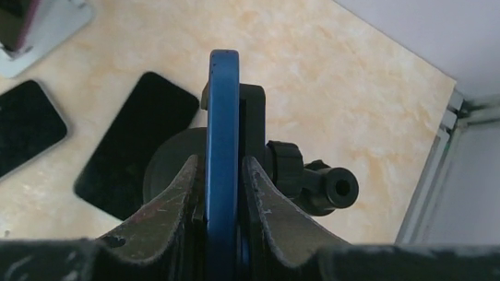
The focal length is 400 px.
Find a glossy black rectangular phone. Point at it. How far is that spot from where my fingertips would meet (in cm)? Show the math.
Where the fingertips would meet: at (225, 162), depth ≈ 14.9 cm
Glossy black rectangular phone: at (159, 110), depth ≈ 41.8 cm
Ahead = object depth − fingertip depth = 41.8 − 14.9 = 26.9 cm
Right of the fingertips ≈ -7.7 cm
Down from the fingertips ≈ -1.8 cm
Straight-line distance = √(ahead² + right² + down²) = √(26.9² + (-7.7)² + (-1.8)²) = 28.0 cm
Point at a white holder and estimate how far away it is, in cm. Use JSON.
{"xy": [64, 13], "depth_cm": 41.1}
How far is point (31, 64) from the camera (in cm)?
39.4
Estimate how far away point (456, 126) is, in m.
0.543
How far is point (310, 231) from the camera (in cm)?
7.9
